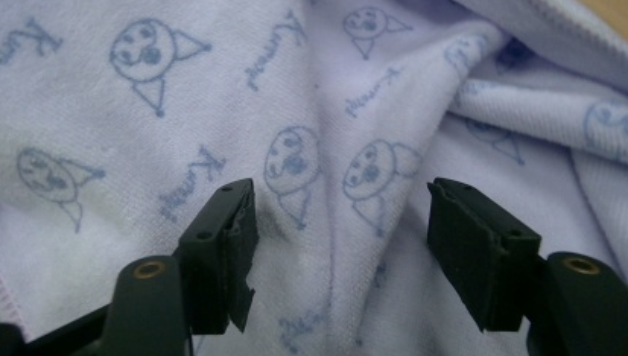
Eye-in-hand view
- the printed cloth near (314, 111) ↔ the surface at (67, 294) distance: 0.10 metres
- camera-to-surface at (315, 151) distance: 0.11 metres
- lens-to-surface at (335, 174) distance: 0.12 metres
